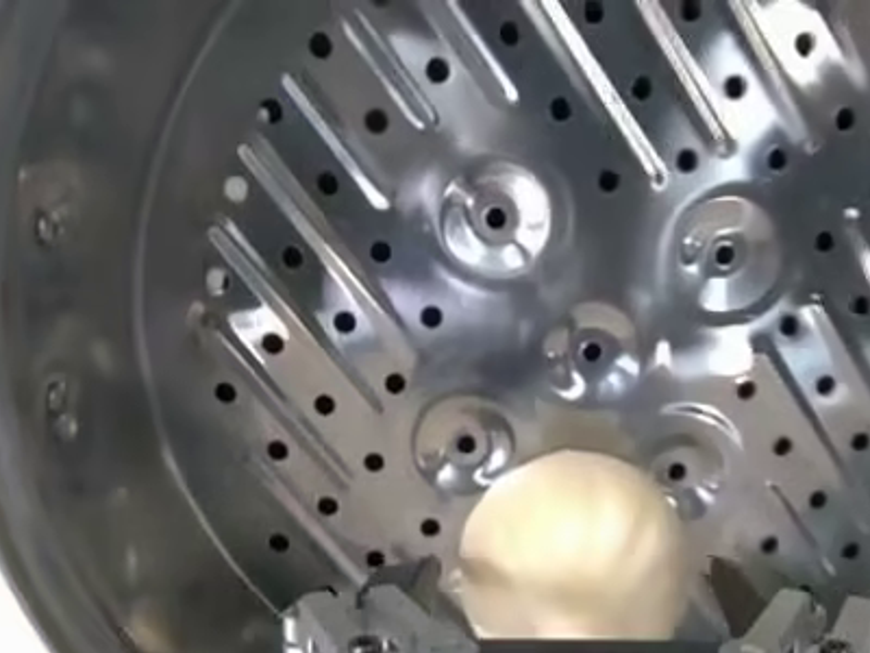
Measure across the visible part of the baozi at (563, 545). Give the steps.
True size ≈ 7.4 cm
Edge pixels: (460, 545), (684, 545)
Size in the image = 684 - 460 = 224 px
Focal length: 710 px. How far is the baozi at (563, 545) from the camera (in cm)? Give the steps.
Depth = focal length × true size / size in the image = 710 × 7.4 / 224 = 23.5 cm
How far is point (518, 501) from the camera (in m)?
0.233
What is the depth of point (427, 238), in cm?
22.2
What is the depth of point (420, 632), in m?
0.158
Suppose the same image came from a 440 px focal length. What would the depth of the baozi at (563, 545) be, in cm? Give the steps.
Depth = focal length × true size / size in the image = 440 × 7.4 / 224 = 14.5 cm
